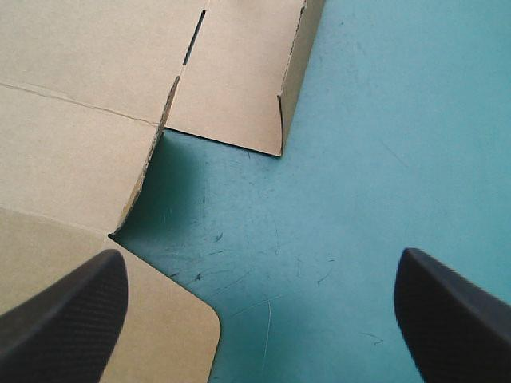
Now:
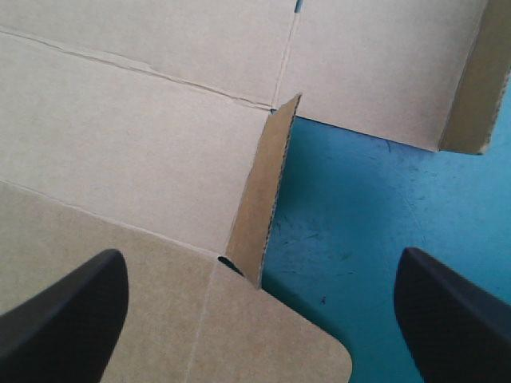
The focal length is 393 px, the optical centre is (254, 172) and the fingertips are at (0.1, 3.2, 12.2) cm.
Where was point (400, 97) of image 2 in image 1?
[254, 120]
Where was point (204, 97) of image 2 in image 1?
[109, 118]
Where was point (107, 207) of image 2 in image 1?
[9, 197]
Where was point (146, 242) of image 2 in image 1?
[42, 225]
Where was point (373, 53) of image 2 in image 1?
[235, 92]
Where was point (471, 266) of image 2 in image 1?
[308, 237]
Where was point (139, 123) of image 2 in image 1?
[50, 134]
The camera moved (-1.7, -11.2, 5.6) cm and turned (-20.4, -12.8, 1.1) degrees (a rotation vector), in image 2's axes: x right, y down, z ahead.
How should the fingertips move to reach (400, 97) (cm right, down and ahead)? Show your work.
In image 1: (254, 120)
Lens distortion: small
Corrected for the turn = (254, 120) rotated by (20.4, 12.8, -1.1) degrees = (347, -42)
Disparity in y = -42 - 97 = -139 px
Pixels from centre = -42 - 172 = -214 px
Depth = (focal length * move down - pixels from centre * move ahead) / disparity = (393 * (-11.2) - (-214) * 5.6) / (-139) = (-4401.6 - (-1198.4)) / (-139) = -3203.2 / (-139) = 23.0 cm
Right of the camera = (x - centre x) * depth / focal length = (400 - 254) * 23.0 / 393 = 8.5 cm
Down from the camera = (y - centre y) * depth / focal length = (97 - 172) * 23.0 / 393 = -4.4 cm
From the fingertips = (right, down, depth) - fingertips = (8.5, -4.4, 23.0) - (0.1, 3.2, 12.2) = (8.4, -7.6, 10.8) cm
Would the fingertips close on that exact spot? no
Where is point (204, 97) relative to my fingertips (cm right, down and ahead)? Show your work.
In image 1: (109, 118)
Lens distortion: small
Corrected for the turn = (109, 118) rotated by (20.4, 12.8, -1.1) degrees = (190, -29)
Disparity in y = -29 - 97 = -126 px
Pixels from centre = -29 - 172 = -201 px
Depth = (focal length * move down - pixels from centre * move ahead) / disparity = (393 * (-11.2) - (-201) * 5.6) / (-126) = (-4401.6 - (-1125.6)) / (-126) = -3276 / (-126) = 26.0 cm
Right of the camera = (x - centre x) * depth / focal length = (204 - 254) * 26.0 / 393 = -3.3 cm
Down from the camera = (y - centre y) * depth / focal length = (97 - 172) * 26.0 / 393 = -5.0 cm
From the fingertips = (right, down, depth) - fingertips = (-3.3, -5.0, 26.0) - (0.1, 3.2, 12.2) = (-3.4, -8.2, 13.8) cm
Would the fingertips close on that exact spot? no
